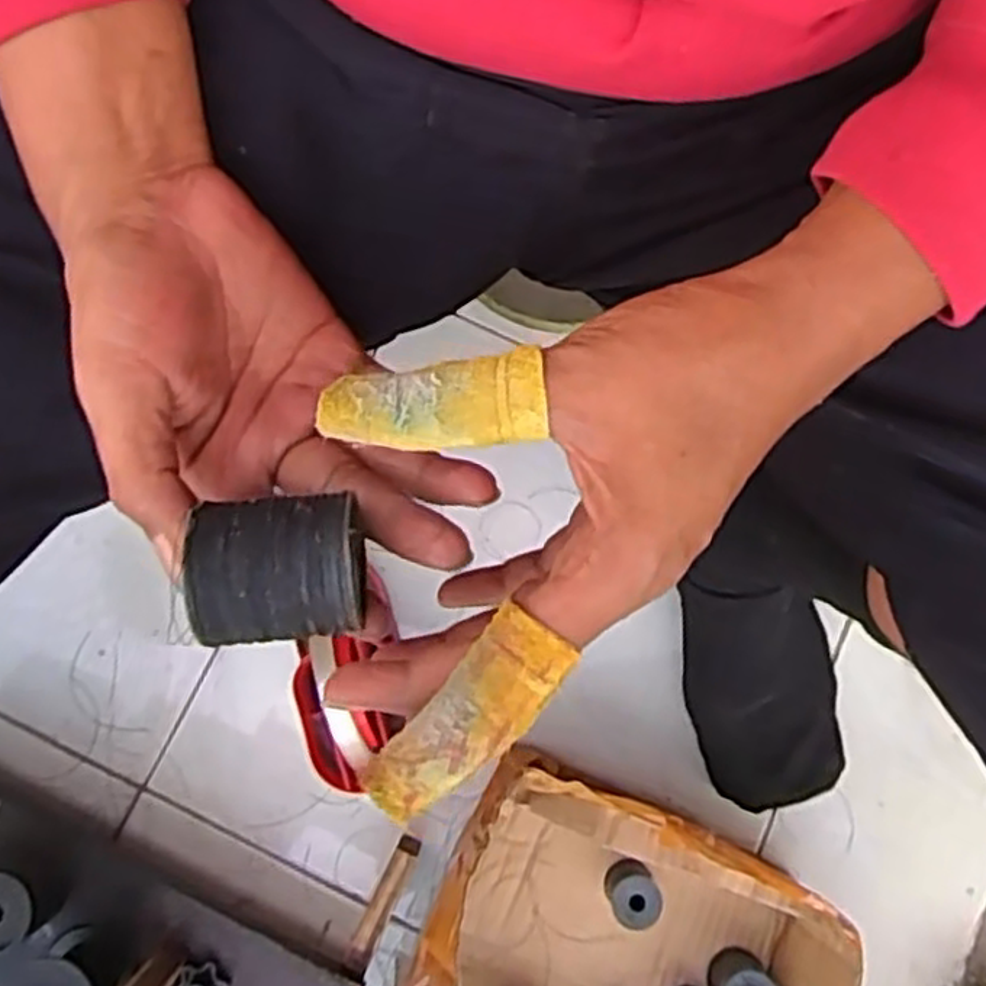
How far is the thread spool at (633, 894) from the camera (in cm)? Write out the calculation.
Endpoints: (633, 859), (633, 931)
True size: about 4.7 cm
Size in pixels = 931 - 859 = 72 px
Focal length: about 970 px
Depth = focal length * true size / size in pixels = 970 * 4.7 / 72 = 63.3 cm
